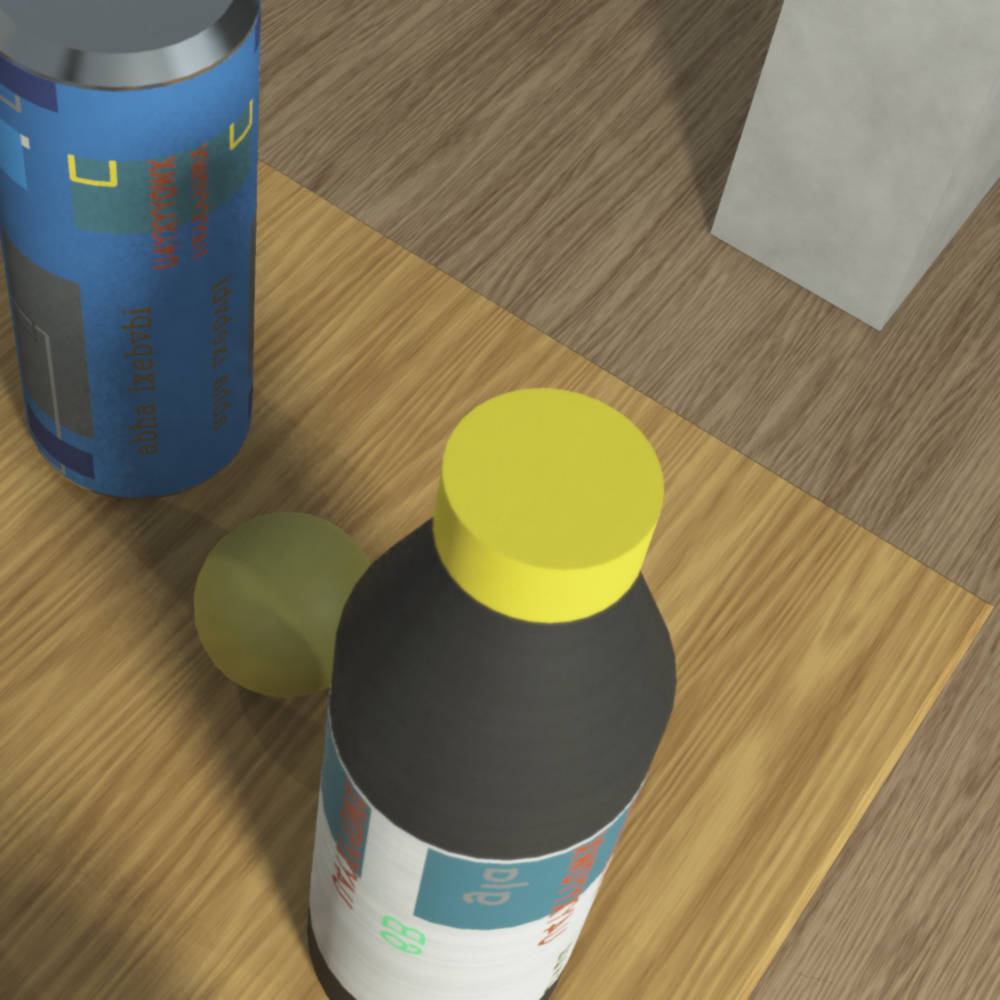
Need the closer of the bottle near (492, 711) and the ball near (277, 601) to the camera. The bottle.
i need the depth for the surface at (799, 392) 58.2 inches.
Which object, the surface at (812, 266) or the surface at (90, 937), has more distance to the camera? The surface at (812, 266).
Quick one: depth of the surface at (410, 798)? 10.5 inches.
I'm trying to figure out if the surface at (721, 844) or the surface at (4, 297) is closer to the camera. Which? The surface at (721, 844).
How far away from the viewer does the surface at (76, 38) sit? 12.3 inches.
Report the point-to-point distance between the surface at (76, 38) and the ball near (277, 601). 4.6 inches.
